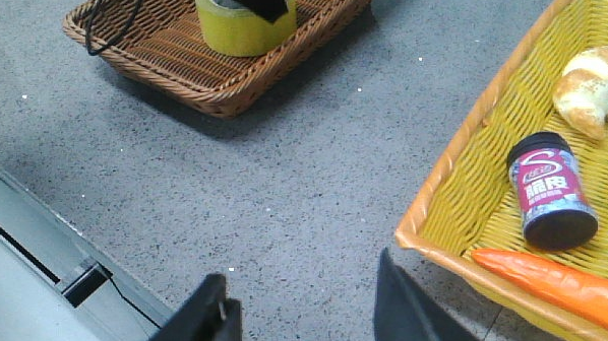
Operator: So is the croissant located at column 588, row 95 left of the fingers, or right of them?
Robot: Right
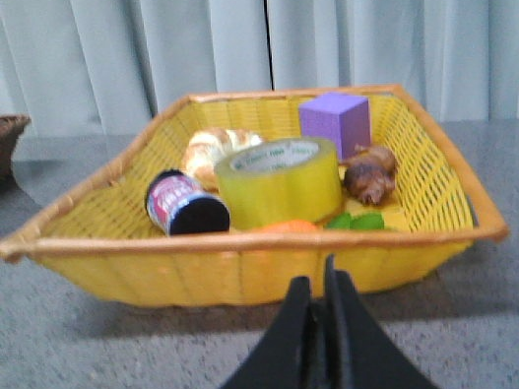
Operator: So is the tape located at column 283, row 179 left of the fingers, or right of them?
Robot: Left
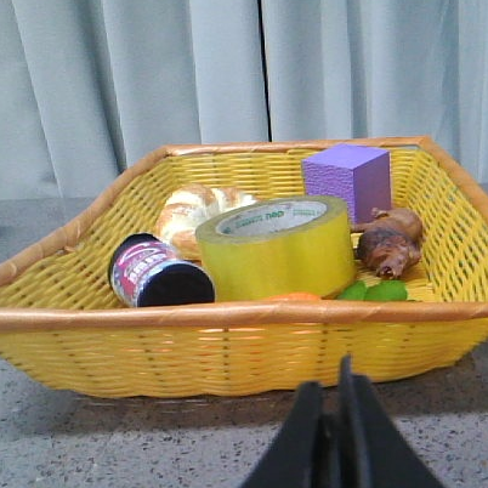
Operator: So is the tape located at column 281, row 245 left of the fingers, or right of them?
Robot: Left
